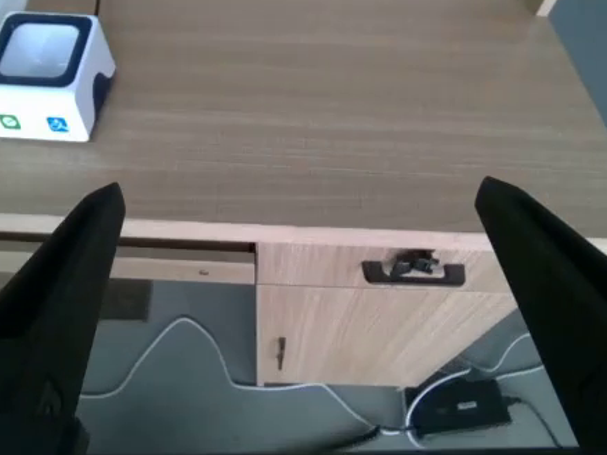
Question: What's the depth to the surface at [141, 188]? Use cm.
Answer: I'd say 43.3 cm.

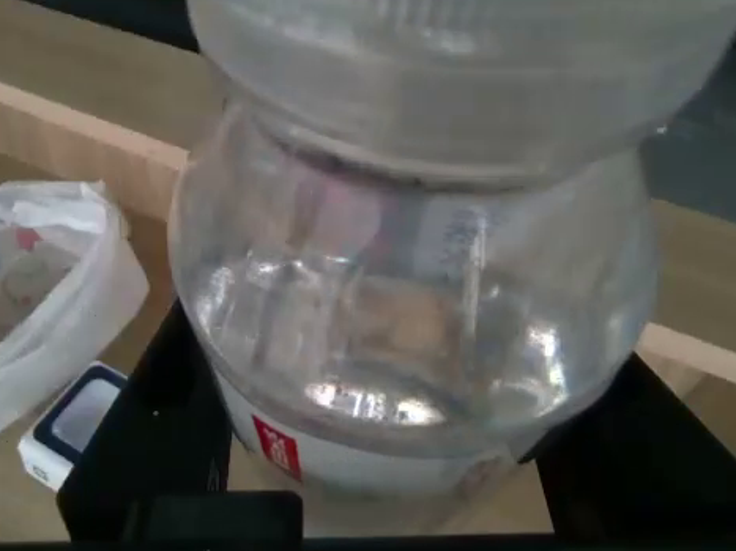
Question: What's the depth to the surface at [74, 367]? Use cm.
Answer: I'd say 52.8 cm.

